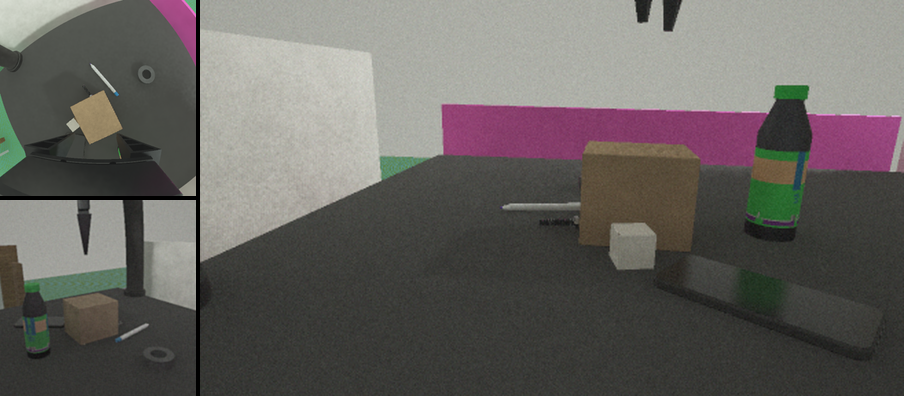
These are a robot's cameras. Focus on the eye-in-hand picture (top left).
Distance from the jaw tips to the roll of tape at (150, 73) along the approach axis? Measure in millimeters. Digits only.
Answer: 194
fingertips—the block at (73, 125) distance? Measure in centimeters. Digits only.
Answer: 19.3
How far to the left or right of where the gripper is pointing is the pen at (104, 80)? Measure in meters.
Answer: 0.017 to the right
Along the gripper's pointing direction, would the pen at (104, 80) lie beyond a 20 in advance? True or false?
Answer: false
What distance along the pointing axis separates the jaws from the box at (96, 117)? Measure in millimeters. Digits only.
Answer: 116
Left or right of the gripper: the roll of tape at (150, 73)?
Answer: right
